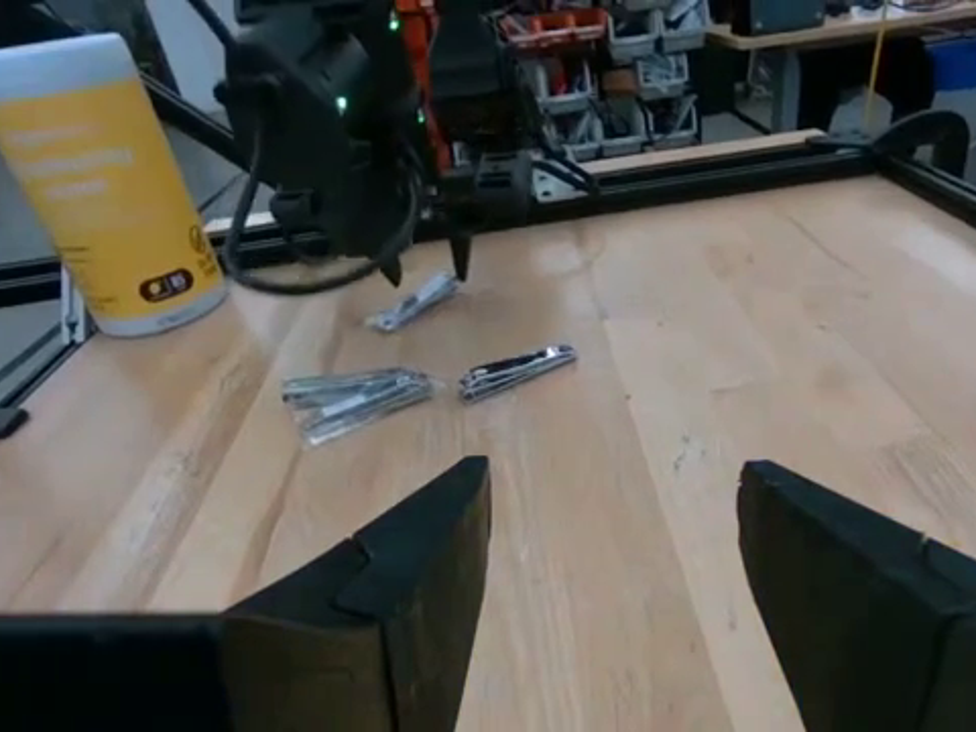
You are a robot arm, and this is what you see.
### Is the cylinder more than 3.2 inches in width?
yes

